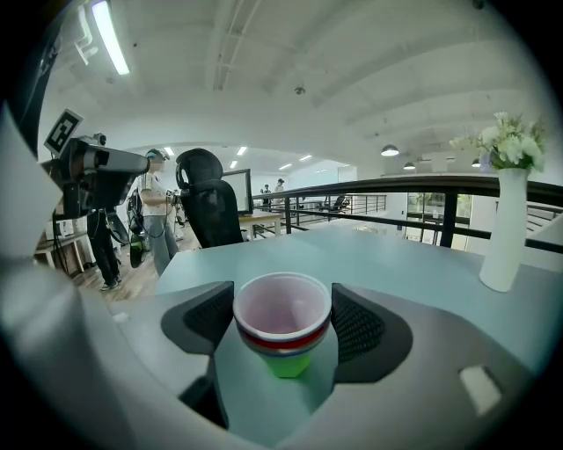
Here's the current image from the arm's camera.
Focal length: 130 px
**Question:** Give me the range from the camera to point (233, 258). Write numbers in words.
**Answer:** Forty centimetres

**Question:** how far away is point (194, 203) from the camera in this shot
Write numbers in words.
**Answer:** Fifty-seven centimetres

**Question:** How far do you reckon point (194, 203) is from point (242, 167)? Write numbers in words.
**Answer:** Six hundred twelve centimetres

**Question:** Measure how far point (199, 279) and point (233, 258) are from each other. Write numbers in words.
**Answer:** Thirteen centimetres

